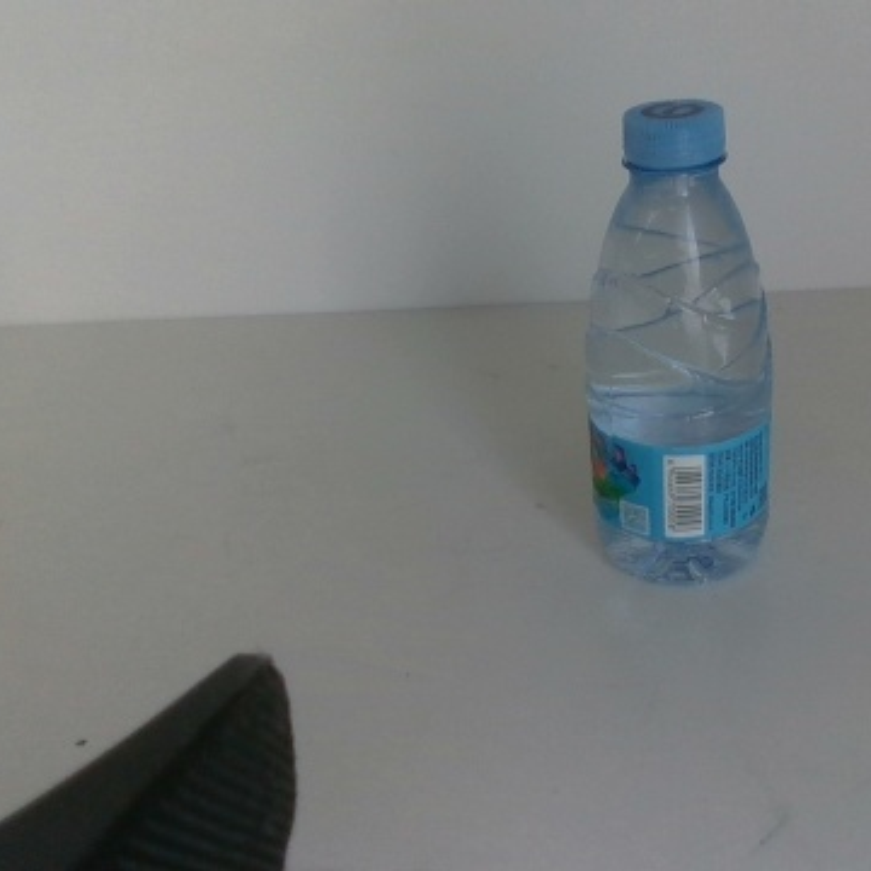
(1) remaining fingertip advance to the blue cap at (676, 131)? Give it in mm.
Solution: 233 mm
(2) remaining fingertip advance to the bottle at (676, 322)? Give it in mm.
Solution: 242 mm
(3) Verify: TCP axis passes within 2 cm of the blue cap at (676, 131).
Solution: no
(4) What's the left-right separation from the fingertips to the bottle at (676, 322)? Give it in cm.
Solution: 2.8 cm right
